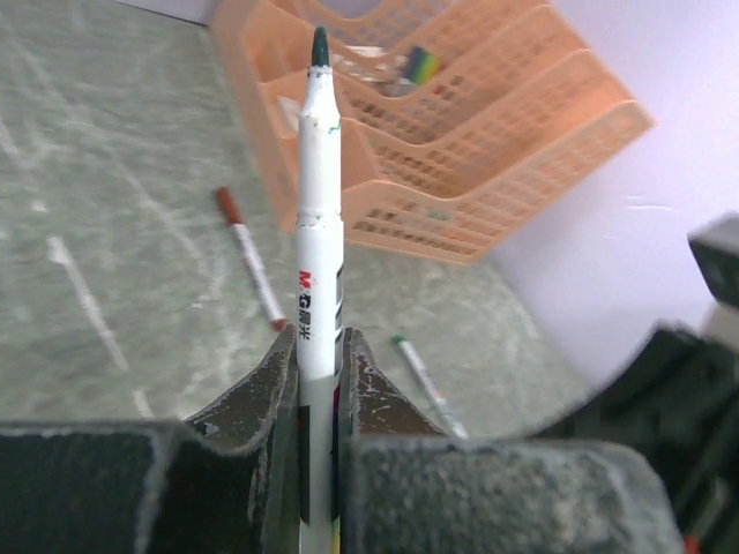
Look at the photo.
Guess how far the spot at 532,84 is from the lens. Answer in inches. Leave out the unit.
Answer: 21.6
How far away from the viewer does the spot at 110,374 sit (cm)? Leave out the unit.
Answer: 28.1
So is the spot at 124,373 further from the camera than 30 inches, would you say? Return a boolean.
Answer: False
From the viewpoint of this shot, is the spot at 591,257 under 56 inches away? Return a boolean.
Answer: True
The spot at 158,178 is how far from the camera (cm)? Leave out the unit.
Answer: 39.6
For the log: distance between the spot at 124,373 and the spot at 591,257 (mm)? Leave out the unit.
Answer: 672
